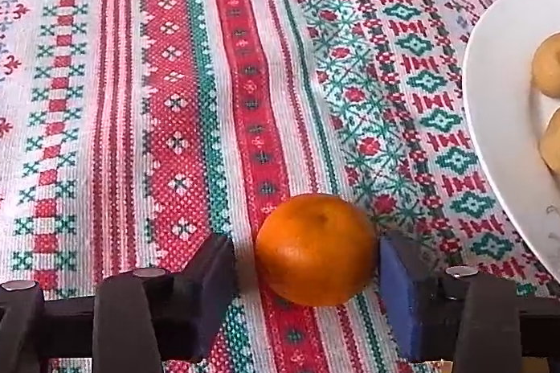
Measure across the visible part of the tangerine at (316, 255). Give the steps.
Actual span ≈ 3.0 cm
Opposite edges: (316, 194), (316, 305)
Apparent span = 305 - 194 = 111 px
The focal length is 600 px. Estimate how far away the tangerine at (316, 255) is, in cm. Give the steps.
Distance from the camera = focal length · actual span / apparent span = 600 · 3.0 / 111 = 16.2 cm
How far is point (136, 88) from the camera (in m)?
0.203
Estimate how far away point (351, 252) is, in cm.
15.3
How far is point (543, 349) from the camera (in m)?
0.089
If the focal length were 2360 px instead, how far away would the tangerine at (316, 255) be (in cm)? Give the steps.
Distance from the camera = focal length · actual span / apparent span = 2360 · 3.0 / 111 = 63.8 cm
